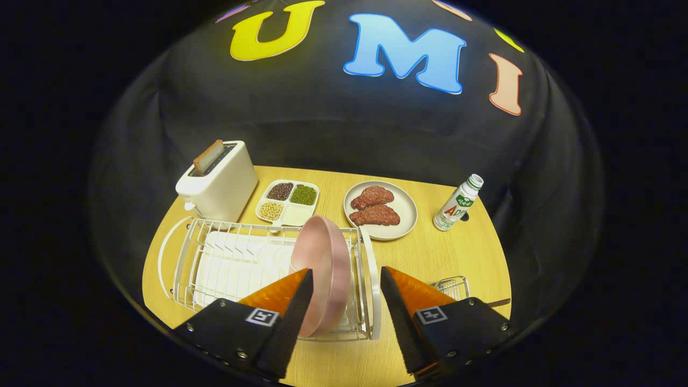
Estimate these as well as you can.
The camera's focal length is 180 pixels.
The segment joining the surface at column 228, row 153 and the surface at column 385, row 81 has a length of 491 millimeters.
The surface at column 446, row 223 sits 430 millimeters from the camera.
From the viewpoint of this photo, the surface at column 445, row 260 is 386 millimeters away.
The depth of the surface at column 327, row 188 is 549 millimeters.
